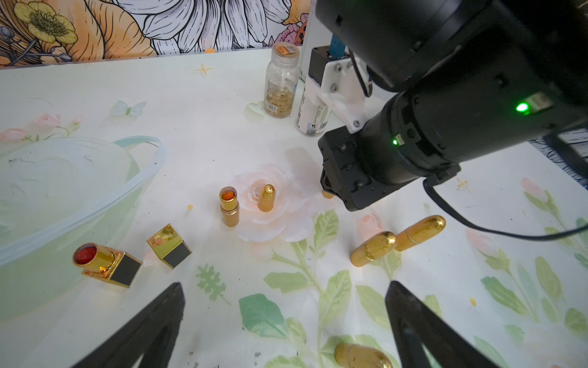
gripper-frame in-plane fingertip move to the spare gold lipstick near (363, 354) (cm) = 6 to the right; 9 down
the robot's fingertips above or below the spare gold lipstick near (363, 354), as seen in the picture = above
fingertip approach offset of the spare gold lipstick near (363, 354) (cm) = 2
